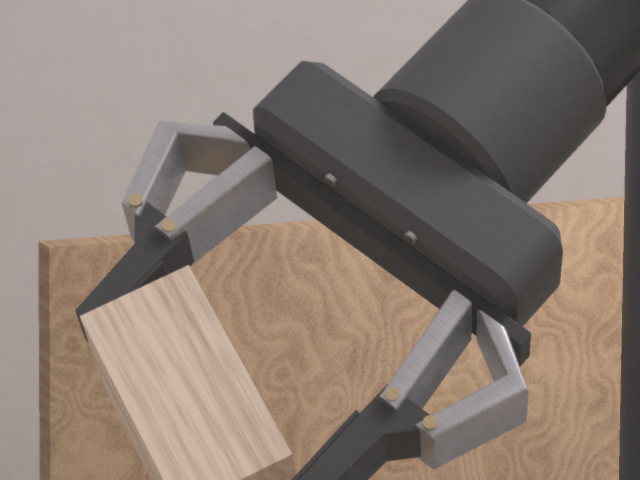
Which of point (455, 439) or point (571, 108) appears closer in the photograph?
point (455, 439)

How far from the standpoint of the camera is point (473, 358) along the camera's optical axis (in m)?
1.407

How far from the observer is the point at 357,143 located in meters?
0.683

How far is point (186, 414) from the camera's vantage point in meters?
0.632

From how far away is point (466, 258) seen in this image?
0.662m

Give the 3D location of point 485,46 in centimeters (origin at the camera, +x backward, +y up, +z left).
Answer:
(-68.6, 6.4, -5.4)

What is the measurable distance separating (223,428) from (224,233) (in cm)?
9.5

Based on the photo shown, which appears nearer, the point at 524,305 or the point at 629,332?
the point at 524,305

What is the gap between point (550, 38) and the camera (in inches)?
27.07

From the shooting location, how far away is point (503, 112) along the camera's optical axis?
2.222 feet

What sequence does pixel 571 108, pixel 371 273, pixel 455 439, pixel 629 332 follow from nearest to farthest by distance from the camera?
pixel 455 439 < pixel 571 108 < pixel 629 332 < pixel 371 273

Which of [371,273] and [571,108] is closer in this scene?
[571,108]

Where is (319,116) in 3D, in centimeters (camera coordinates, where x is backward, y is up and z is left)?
(-68.9, 4.1, 0.0)

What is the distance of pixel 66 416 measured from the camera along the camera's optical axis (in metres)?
1.280

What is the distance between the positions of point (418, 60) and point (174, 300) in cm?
11.9

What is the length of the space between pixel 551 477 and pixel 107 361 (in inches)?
33.63

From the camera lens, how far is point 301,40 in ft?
12.066

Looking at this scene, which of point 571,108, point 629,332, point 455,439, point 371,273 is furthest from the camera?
point 371,273

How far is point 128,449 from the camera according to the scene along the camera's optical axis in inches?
51.32

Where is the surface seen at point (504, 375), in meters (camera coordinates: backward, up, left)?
(-0.652, -0.042, -0.058)

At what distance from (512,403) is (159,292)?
115mm

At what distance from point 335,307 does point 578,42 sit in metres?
0.671

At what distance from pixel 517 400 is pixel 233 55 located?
10.185ft
